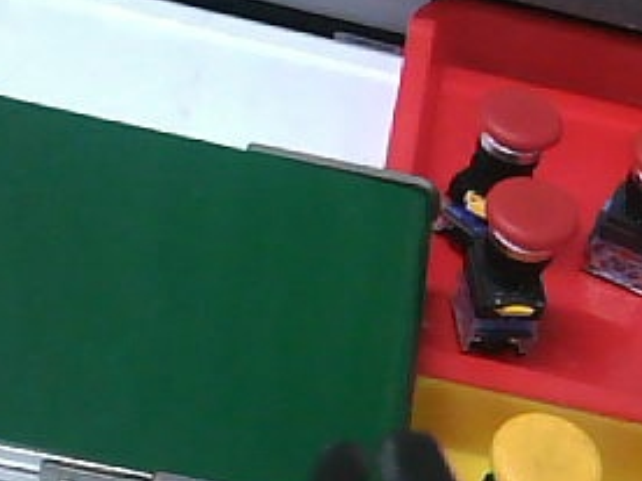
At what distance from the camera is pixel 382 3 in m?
0.610

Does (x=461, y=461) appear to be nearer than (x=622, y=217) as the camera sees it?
Yes

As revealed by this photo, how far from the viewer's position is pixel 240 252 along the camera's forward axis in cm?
41.8

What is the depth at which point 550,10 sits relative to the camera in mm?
598

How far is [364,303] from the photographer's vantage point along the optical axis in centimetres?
41.2

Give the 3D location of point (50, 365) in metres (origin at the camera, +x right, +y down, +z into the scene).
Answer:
(-0.087, 0.040, 0.374)

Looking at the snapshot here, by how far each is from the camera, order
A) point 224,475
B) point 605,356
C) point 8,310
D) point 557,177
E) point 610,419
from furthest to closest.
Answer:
point 557,177 → point 605,356 → point 610,419 → point 8,310 → point 224,475

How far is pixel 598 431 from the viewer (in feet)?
1.468

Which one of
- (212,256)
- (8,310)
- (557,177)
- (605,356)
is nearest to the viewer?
(8,310)

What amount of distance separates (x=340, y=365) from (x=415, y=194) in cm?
9.3

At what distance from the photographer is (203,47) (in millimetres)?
605

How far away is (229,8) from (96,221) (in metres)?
0.252

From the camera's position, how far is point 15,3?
0.605 meters

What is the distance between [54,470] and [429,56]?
30.7cm

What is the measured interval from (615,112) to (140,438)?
0.363 m

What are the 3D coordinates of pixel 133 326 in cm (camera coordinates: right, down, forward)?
(-6.3, 2.9, 38.9)

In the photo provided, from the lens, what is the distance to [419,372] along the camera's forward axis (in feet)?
1.459

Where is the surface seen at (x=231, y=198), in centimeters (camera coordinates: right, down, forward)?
(-3.4, -1.6, 43.5)

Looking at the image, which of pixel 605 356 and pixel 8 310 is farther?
pixel 605 356

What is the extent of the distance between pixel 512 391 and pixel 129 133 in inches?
7.10

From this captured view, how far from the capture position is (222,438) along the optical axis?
36.5 centimetres

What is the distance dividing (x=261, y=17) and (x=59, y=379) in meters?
0.321

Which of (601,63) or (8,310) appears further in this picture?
(601,63)
